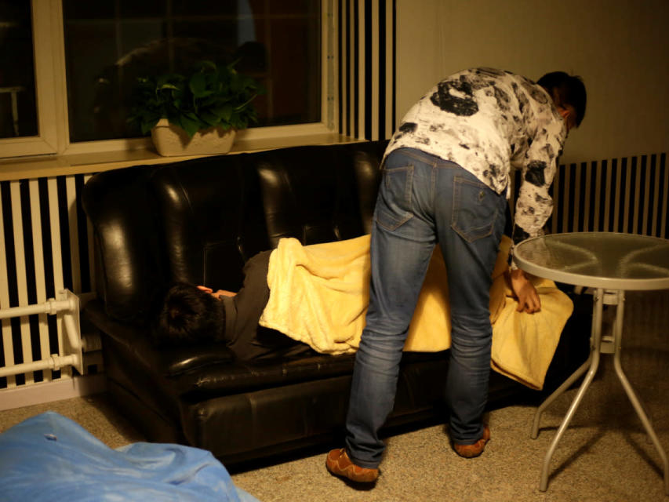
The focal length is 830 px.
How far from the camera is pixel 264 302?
2.38m

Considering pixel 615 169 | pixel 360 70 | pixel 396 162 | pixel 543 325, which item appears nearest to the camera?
pixel 396 162

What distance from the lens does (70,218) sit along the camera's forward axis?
115 inches

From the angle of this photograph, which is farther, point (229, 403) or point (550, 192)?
point (550, 192)

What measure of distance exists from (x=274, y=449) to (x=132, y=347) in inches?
20.0

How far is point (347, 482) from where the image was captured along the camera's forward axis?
2396 millimetres

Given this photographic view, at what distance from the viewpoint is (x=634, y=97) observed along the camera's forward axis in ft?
14.2

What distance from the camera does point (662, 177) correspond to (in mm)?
4461

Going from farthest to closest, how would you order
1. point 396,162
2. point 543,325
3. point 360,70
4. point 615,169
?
point 615,169, point 360,70, point 543,325, point 396,162

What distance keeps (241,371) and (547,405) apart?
988 millimetres

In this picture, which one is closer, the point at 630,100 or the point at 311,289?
the point at 311,289

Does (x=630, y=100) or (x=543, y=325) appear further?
(x=630, y=100)

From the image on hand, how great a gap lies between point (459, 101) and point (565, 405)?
1.22m

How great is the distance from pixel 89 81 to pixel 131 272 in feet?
3.20

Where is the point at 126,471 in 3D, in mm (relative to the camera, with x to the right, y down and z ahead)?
(-398, 422, 1593)

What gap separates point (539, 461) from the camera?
2525mm

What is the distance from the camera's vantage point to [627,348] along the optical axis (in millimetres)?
3428

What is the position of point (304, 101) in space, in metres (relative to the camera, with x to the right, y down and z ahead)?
(-0.13, -0.65, 3.63)

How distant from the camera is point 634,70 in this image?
4297 mm

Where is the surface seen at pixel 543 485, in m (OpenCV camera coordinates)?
(0.59, 0.66, 2.36)

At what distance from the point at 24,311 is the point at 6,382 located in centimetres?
30

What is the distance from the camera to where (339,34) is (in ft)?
11.7

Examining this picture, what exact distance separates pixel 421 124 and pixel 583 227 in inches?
89.9
